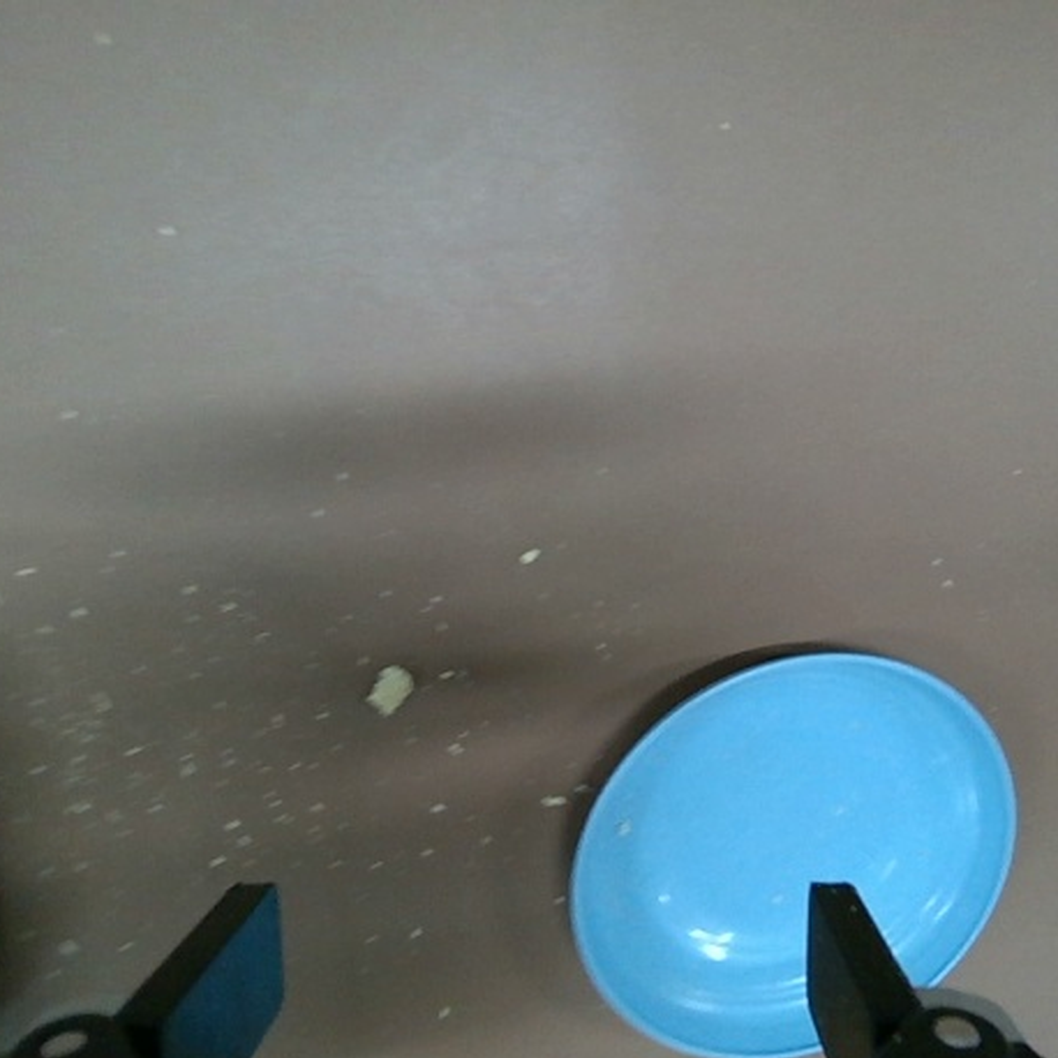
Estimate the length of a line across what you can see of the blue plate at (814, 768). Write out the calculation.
Physical size ≈ 19.7 cm
Edges: (587, 964), (994, 742)
Apparent size = √((994 - 587)² + (964 - 742)²) = 464 px
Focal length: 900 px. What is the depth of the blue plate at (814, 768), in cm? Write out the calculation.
Depth = focal length × physical size / apparent size = 900 × 19.7 / 464 = 38.2 cm
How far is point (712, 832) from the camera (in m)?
0.388
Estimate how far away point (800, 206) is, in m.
0.329
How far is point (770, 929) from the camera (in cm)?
40.9
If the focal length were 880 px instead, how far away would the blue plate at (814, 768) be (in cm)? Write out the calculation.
Depth = focal length × physical size / apparent size = 880 × 19.7 / 464 = 37.4 cm
